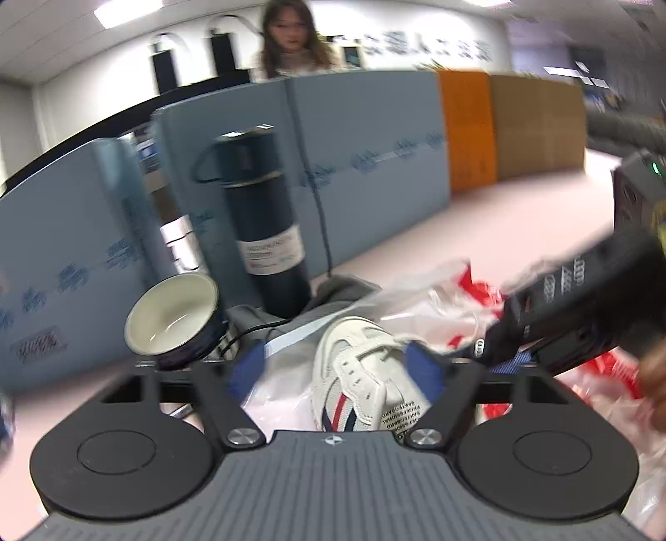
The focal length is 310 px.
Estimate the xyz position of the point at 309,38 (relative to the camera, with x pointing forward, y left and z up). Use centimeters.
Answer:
(83.0, 8.0, 78.0)

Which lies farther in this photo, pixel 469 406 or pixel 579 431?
pixel 469 406

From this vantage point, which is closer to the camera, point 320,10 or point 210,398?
point 210,398

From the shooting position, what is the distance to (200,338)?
26.3cm

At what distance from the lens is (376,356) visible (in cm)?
23.0

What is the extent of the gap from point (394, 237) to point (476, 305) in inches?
9.14

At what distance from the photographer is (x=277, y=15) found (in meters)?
0.759

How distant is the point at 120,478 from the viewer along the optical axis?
0.036 m

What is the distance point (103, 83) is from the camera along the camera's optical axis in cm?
249.7

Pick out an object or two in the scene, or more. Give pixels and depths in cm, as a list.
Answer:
- pale pink tabletop (499, 216): 52.1 cm
- white label (271, 251): 30.7 cm

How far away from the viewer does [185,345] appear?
254mm

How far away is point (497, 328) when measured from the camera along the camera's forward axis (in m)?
0.134

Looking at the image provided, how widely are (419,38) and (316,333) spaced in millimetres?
5219

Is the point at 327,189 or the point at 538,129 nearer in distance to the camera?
the point at 327,189

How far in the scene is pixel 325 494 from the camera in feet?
0.135

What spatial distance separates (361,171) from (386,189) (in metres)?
0.061

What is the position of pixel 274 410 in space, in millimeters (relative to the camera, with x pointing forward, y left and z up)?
(255, 52, -123)

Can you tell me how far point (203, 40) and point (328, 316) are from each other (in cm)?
419.1
